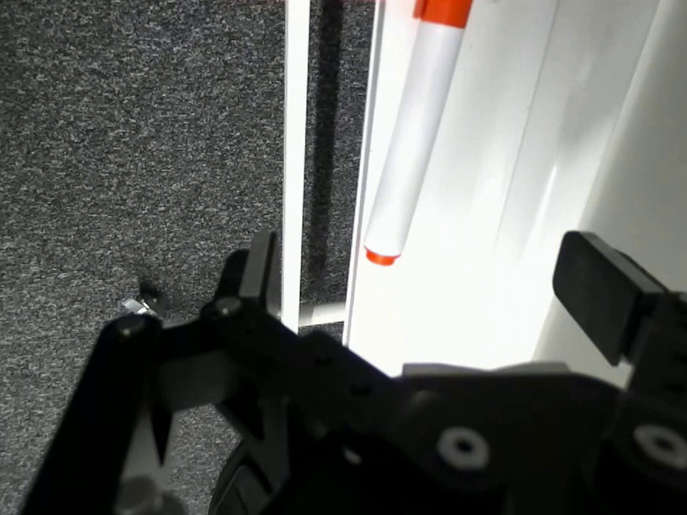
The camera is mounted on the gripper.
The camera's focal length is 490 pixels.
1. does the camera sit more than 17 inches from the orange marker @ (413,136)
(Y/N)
N.
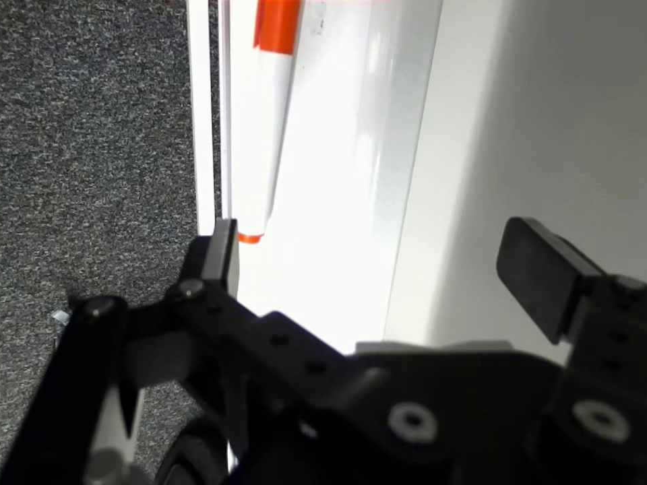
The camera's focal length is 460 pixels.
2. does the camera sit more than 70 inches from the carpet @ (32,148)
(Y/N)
N.
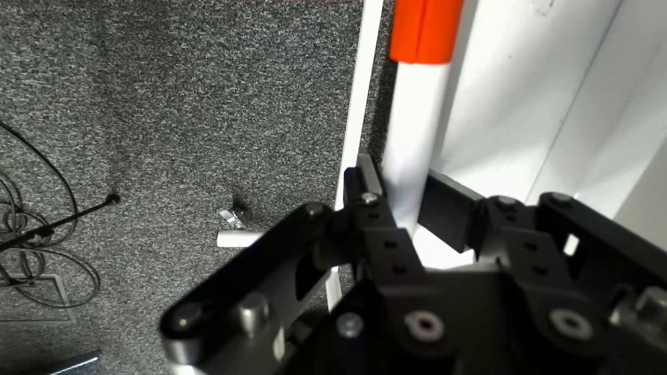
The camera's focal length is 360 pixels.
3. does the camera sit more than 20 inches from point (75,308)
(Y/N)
Y.
